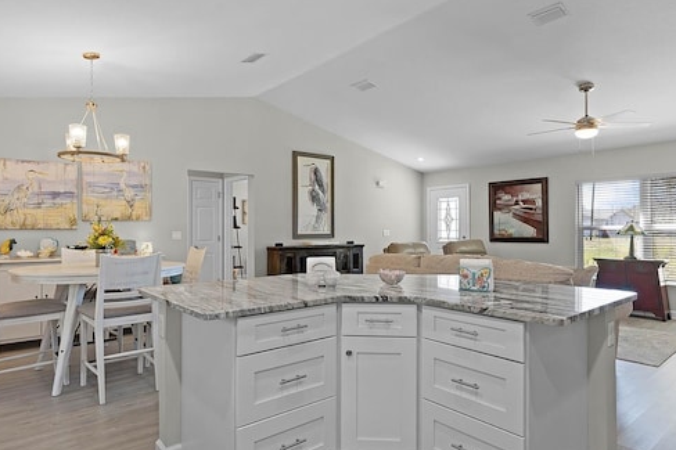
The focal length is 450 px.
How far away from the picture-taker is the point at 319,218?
7.59 m

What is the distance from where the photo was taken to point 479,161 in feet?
26.1

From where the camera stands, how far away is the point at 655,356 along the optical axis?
4143 mm

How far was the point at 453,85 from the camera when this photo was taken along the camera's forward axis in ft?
17.2

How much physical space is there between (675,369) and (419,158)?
537 centimetres

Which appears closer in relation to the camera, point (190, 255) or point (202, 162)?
point (190, 255)

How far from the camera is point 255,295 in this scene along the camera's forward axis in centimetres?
226

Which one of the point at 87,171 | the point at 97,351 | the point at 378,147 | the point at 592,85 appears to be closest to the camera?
the point at 97,351

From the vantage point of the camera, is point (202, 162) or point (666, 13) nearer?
point (666, 13)

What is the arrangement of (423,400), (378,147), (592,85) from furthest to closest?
(378,147) → (592,85) → (423,400)

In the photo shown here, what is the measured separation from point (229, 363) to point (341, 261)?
5594mm

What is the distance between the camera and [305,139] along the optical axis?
7.45 m

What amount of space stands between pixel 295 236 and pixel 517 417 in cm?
572

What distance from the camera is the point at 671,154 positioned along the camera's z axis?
5980 mm

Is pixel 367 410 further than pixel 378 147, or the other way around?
pixel 378 147

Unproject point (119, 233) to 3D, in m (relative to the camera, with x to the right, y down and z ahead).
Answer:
(-2.66, 0.10, 5.69)

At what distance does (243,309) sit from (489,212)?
6.99 m

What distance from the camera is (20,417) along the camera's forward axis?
304 centimetres

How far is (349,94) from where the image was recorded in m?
6.13

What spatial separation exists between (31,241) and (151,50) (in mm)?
2684

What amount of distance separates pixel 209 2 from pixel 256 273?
4258 mm

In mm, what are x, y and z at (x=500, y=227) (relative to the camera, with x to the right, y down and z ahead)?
(2905, 51, 7958)

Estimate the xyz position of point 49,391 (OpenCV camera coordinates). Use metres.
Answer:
(-2.18, 1.26, 3.53)
